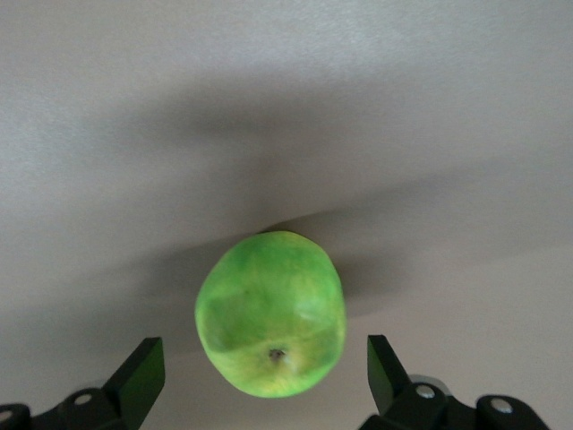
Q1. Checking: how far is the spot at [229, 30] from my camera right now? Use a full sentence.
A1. The camera's distance to the spot at [229, 30] comes out to 0.167 m.

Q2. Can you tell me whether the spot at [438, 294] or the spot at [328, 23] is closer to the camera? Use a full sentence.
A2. Between the spot at [328, 23] and the spot at [438, 294], the nearer to the camera turns out to be the spot at [328, 23].

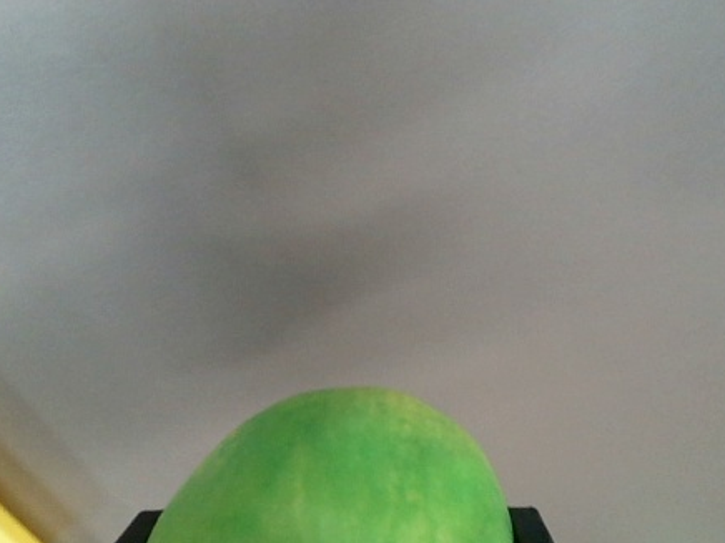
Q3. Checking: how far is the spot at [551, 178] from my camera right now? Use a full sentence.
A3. The camera's distance to the spot at [551, 178] comes out to 0.310 m.

